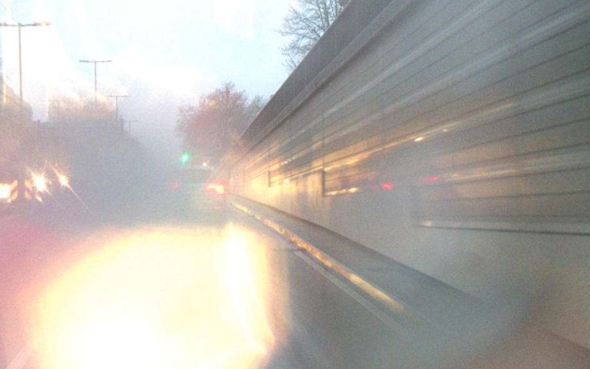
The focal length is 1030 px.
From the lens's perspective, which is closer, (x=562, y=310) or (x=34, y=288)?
(x=562, y=310)

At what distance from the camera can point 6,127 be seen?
42.3 m

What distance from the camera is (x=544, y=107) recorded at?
8.74 metres

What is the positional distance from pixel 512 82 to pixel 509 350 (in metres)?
2.59

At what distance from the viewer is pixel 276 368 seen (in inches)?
304

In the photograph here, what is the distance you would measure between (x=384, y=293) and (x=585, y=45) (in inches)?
196

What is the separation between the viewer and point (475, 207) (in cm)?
1075

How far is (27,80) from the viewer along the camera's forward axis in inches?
1482

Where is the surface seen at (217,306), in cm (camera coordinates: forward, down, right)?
(2426, 272, -182)

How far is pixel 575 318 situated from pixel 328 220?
12.6 meters

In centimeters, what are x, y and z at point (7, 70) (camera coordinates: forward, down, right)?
(3739, -402, -1064)

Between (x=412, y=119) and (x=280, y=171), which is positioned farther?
(x=280, y=171)

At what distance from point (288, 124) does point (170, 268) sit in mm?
5950

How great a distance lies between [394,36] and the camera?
14394mm

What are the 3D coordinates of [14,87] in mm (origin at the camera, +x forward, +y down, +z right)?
(35730, -3253, -9901)

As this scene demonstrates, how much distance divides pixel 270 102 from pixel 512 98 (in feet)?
86.2

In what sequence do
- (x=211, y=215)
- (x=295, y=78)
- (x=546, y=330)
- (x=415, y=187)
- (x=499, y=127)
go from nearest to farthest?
(x=546, y=330), (x=499, y=127), (x=415, y=187), (x=211, y=215), (x=295, y=78)

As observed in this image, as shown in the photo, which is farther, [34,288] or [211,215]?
[34,288]

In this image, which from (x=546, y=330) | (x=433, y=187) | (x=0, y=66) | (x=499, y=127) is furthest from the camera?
(x=0, y=66)

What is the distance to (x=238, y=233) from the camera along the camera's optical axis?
24506 mm

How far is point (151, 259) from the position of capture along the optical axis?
24.2 meters

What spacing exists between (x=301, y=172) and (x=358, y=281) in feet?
41.3

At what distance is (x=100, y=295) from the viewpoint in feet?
126
